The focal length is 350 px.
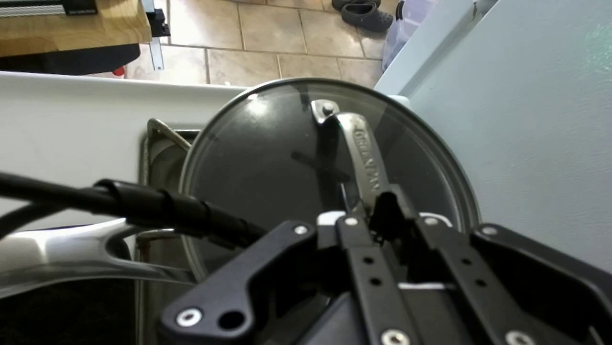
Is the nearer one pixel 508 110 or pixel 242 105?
pixel 242 105

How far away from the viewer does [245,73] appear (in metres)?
1.521

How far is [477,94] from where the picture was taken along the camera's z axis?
374 mm

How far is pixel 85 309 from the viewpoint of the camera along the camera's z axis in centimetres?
24.2

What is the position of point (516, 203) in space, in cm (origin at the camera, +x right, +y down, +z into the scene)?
(19.6, 2.8, 33.2)

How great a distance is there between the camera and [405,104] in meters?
0.421

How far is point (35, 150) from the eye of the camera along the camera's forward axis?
0.285m

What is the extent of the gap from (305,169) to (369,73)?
5.415ft

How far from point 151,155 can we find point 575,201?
36.1 centimetres

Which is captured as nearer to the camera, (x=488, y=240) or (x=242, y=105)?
(x=488, y=240)

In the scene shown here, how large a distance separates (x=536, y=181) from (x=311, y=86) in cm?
23.3

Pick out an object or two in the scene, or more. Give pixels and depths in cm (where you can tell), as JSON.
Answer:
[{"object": "black cable", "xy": [143, 206]}, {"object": "fridge", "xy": [526, 119], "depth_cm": 32.3}, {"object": "lid", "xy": [257, 158], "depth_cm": 19.3}]

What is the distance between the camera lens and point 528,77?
321 millimetres

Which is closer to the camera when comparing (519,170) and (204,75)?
(519,170)

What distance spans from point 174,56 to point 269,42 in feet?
1.427

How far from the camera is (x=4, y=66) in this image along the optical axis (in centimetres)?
47.2

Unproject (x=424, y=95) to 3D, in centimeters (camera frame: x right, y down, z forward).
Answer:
(14.8, -10.0, 44.7)

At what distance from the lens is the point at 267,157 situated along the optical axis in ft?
0.637
